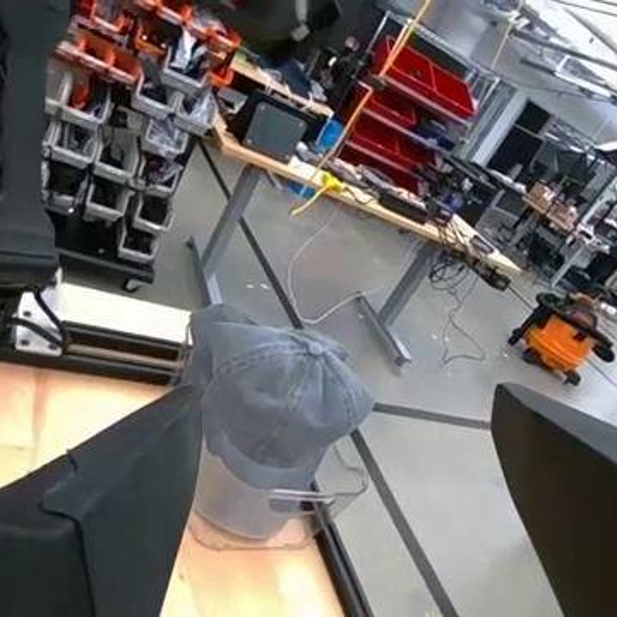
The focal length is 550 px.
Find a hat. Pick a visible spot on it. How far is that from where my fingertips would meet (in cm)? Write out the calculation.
Where the fingertips would meet: pixel (343, 406), depth ≈ 10.9 cm
Hat: pixel (285, 401), depth ≈ 55.4 cm
Ahead = object depth - fingertip depth = 55.4 - 10.9 = 44.5 cm
Right of the fingertips ≈ -1.5 cm
Down from the fingertips ≈ 7.1 cm
Straight-line distance = √(ahead² + right² + down²) = √(44.5² + (-1.5)² + 7.1²) = 45.1 cm
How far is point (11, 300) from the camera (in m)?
0.596
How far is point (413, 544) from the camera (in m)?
2.015
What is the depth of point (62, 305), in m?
0.727
